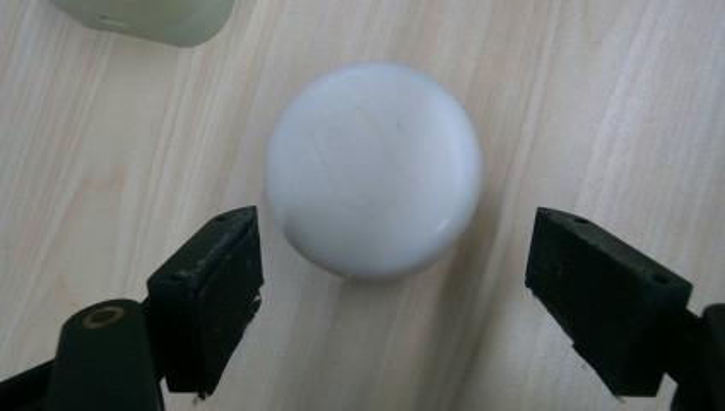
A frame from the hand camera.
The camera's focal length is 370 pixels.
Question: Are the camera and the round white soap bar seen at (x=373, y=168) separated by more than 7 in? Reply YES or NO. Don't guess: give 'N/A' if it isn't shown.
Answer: NO.

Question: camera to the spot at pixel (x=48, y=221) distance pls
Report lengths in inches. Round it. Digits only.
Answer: 7

